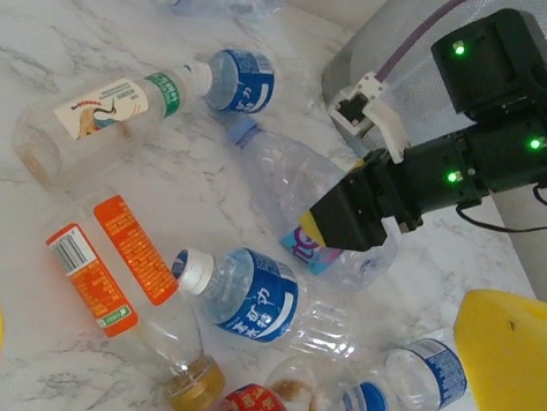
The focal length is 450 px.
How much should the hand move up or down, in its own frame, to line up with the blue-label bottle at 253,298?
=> 167 millimetres down
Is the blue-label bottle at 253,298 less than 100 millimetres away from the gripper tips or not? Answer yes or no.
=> No
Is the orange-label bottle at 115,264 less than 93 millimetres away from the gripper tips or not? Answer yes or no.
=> No
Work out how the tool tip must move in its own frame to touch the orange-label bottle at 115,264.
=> 71 millimetres left, 118 millimetres down and 147 millimetres forward
